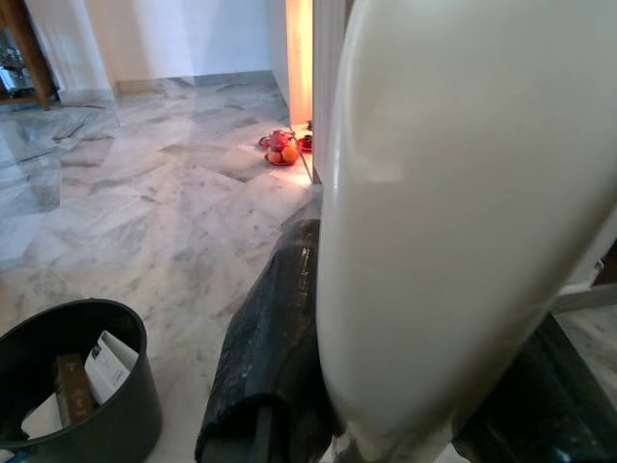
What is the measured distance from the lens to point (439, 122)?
0.060 meters

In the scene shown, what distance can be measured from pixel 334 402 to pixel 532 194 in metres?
0.049

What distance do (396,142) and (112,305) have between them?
850mm

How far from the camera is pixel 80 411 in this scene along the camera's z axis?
0.742 m

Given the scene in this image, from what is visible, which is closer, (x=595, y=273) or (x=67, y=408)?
(x=67, y=408)

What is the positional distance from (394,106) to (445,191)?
0.016 m

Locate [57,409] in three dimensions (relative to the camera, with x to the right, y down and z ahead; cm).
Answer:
(-48.5, 35.0, 75.7)

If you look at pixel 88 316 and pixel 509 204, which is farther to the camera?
pixel 88 316

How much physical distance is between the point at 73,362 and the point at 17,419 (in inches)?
4.75

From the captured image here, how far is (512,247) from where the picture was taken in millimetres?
63

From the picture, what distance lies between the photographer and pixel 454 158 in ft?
0.197

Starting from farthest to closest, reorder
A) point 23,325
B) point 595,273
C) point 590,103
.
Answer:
point 595,273, point 23,325, point 590,103

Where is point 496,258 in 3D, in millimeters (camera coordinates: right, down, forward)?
(31, 5, 64)

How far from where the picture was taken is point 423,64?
5.9 cm

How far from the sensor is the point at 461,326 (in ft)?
0.228

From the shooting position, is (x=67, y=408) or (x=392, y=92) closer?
(x=392, y=92)

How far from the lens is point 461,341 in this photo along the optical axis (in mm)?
71

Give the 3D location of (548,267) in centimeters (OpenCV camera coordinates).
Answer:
(4.0, 0.7, 6.5)

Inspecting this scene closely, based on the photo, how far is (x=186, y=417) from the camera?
2.826 ft

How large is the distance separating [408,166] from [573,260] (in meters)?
0.034

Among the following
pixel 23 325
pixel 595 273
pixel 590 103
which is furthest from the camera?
pixel 595 273

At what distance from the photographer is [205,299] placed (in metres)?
1.132

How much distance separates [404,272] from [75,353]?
93.0cm
